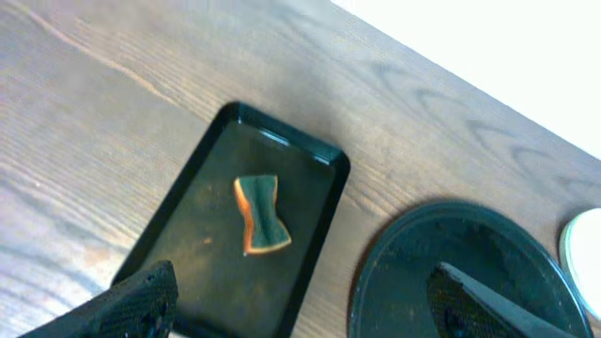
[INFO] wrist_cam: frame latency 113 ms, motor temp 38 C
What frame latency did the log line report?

The log line reported a frame latency of 113 ms.

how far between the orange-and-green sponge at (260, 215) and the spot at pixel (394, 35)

About 43.7 cm

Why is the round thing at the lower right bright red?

It isn't red; it's very dark, almost black.

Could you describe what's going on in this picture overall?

The camera looks down on a wood-grain surface holding a dark rectangular tray and a dark round object, with a small orange and green piece lying in the tray. Two dark gripper fingers show at the bottom edge, and part of a pale round item is visible at the right. A plain white area fills the upper right corner.

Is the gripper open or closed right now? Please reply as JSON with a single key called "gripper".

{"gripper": "open"}

